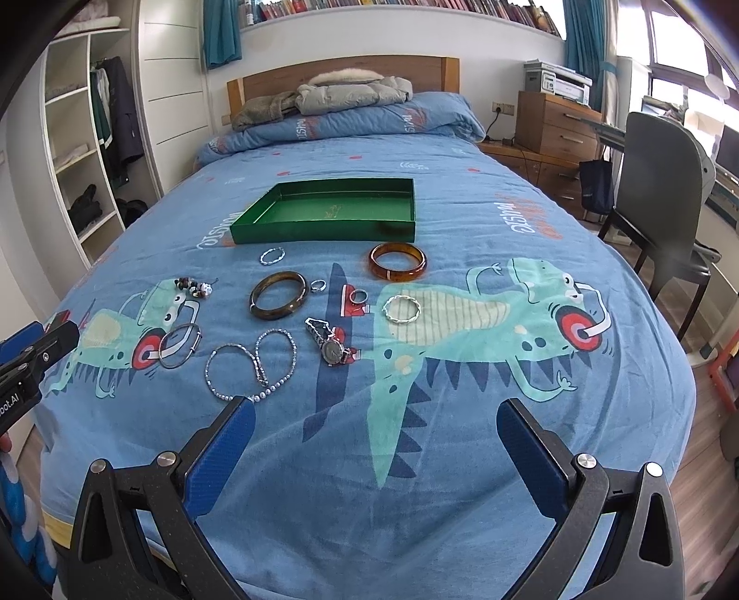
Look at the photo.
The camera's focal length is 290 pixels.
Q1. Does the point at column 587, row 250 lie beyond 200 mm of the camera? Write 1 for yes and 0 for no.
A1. 1

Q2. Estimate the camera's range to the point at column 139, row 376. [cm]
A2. It's roughly 25.5 cm from the lens.

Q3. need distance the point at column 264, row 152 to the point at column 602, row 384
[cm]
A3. Looks like 145.1 cm.

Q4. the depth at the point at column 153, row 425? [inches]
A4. 8.6 in, roughly.

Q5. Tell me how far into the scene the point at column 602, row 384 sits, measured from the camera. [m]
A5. I'd estimate 0.218 m.

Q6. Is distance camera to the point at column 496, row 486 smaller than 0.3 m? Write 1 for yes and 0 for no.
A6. 1

